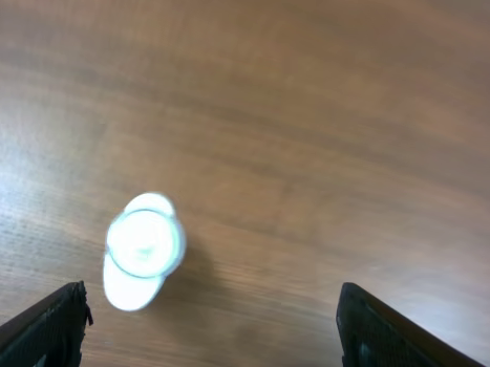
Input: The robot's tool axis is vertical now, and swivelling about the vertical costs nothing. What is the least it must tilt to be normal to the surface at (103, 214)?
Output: 0°
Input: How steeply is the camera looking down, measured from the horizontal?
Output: 67°
